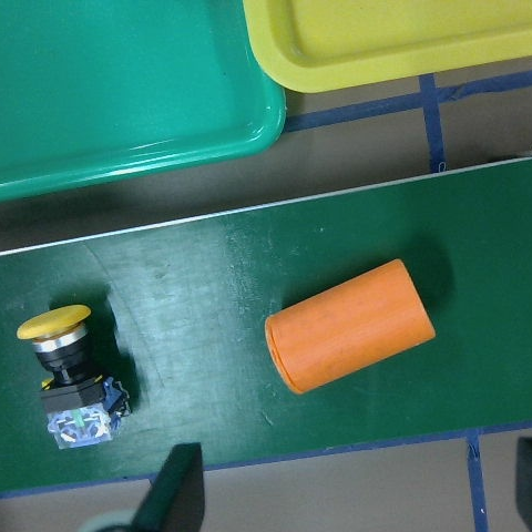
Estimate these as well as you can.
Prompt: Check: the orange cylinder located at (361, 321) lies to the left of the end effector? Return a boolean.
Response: false

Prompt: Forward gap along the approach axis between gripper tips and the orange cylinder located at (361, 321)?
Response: 4.3 in

